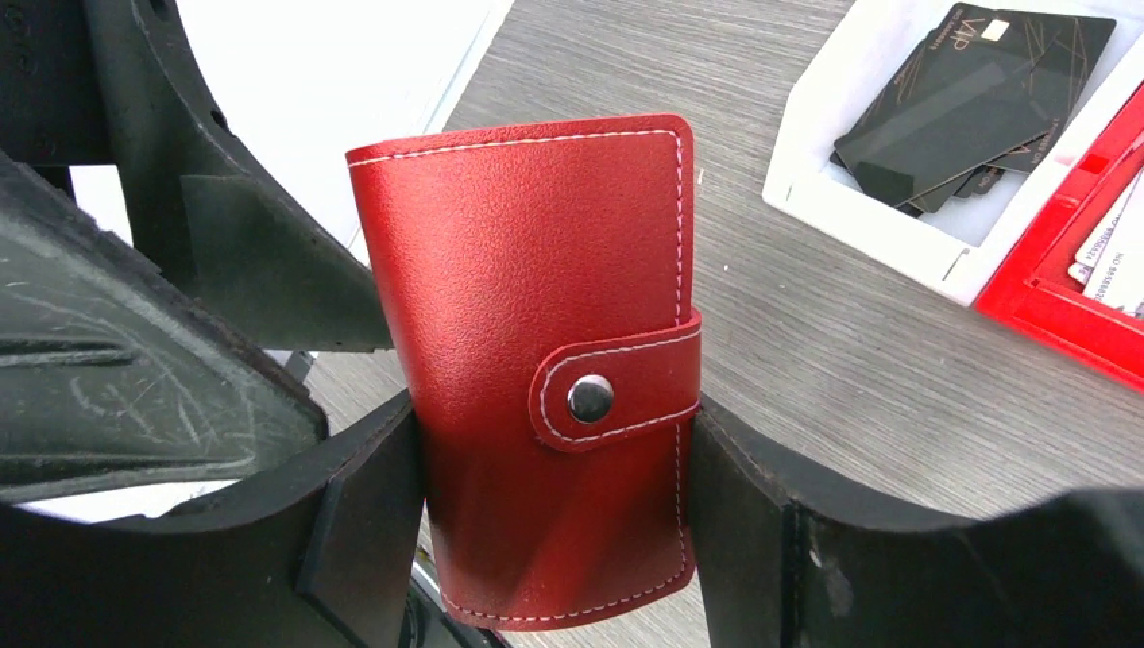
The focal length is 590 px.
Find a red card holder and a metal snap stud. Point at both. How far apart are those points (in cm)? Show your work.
Red card holder: at (526, 219), depth ≈ 10.5 cm
Metal snap stud: at (590, 394), depth ≈ 11.2 cm
Gap in the image plane ≈ 3.4 cm
Depth gap = 11.2 - 10.5 = 0.7 cm
Straight-line distance = √(gap in the image plane² + depth gap²) = √(3.4² + 0.7²) = 3.5 cm
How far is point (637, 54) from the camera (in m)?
0.432
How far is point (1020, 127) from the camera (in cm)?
29.6
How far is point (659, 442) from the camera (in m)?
0.121
